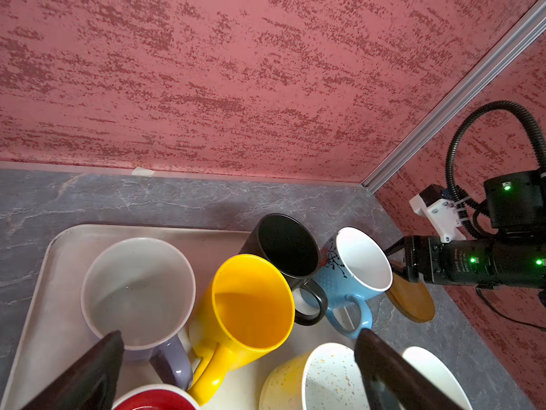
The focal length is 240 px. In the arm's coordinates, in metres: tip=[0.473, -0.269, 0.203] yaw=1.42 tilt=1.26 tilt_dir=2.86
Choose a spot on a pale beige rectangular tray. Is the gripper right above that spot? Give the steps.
Pale beige rectangular tray: at (58, 291)
Where the gripper would land: (182, 392)
Error right in the picture ≈ -0.122 m
Error up in the picture ≈ 0.085 m
Picture right, in the arm's axes = (cos(yaw), sin(yaw)) = (cos(1.42), sin(1.42)) = (0.150, 0.989)
Picture up, in the arm's axes = (-sin(yaw), cos(yaw)) = (-0.989, 0.150)
Move = error right · picture right + error up · picture up = -0.122 · (0.150, 0.989) + 0.085 · (-0.989, 0.150) = (-0.102, -0.108) m
New position = tip + move = (0.473, -0.269) + (-0.102, -0.108) = (0.371, -0.377) m
Length of the move = √((-0.102)² + (-0.108)²) = 0.149 m
Lined up (within 0.02 m)? 0.149 ≥ 0.02, so no
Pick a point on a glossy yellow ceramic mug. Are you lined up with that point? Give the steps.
Glossy yellow ceramic mug: at (251, 305)
Where the gripper would land: (182, 392)
Error right in the picture ≈ 0.074 m
Error up in the picture ≈ 0.082 m
Picture right, in the arm's axes = (cos(yaw), sin(yaw)) = (cos(1.42), sin(1.42)) = (0.150, 0.989)
Picture up, in the arm's axes = (-sin(yaw), cos(yaw)) = (-0.989, 0.150)
Move = error right · picture right + error up · picture up = 0.074 · (0.150, 0.989) + 0.082 · (-0.989, 0.150) = (-0.070, 0.085) m
New position = tip + move = (0.473, -0.269) + (-0.070, 0.085) = (0.403, -0.184) m
Length of the move = √((-0.070)² + 0.085²) = 0.110 m
Lined up (within 0.02 m)? 0.110 ≥ 0.02, so no
